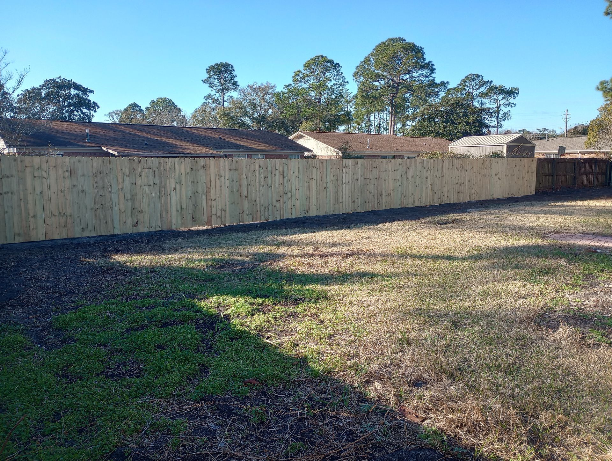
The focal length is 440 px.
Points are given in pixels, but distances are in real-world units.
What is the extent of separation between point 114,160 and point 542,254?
840 cm

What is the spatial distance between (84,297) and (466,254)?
5.57 metres

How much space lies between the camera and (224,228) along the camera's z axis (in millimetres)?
10719

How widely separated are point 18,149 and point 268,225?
1347 centimetres

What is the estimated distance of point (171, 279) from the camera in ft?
19.1

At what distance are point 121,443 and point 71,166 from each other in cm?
791

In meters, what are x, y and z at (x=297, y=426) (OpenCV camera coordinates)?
(-0.05, 1.19, 2.68)

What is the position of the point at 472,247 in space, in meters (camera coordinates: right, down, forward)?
(2.91, 0.29, 7.71)

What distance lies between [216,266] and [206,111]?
52.1 meters

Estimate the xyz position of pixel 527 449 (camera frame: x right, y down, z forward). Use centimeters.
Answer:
(120, 118, 238)

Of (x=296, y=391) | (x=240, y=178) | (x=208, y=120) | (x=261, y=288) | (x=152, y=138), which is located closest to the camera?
(x=296, y=391)

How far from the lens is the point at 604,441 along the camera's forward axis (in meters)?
2.41

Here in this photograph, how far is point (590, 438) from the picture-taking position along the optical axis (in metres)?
2.44

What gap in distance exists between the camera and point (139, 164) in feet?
32.0

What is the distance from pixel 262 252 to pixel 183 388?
462 cm

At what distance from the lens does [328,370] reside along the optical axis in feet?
10.9

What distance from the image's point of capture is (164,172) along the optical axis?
10.1m

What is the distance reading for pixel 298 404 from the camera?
2.88 metres

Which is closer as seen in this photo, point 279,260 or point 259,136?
point 279,260

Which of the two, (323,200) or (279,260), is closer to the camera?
(279,260)

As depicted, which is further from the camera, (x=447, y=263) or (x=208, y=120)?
(x=208, y=120)

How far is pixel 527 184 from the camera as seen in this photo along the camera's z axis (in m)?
18.9

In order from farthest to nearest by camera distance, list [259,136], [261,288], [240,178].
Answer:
1. [259,136]
2. [240,178]
3. [261,288]
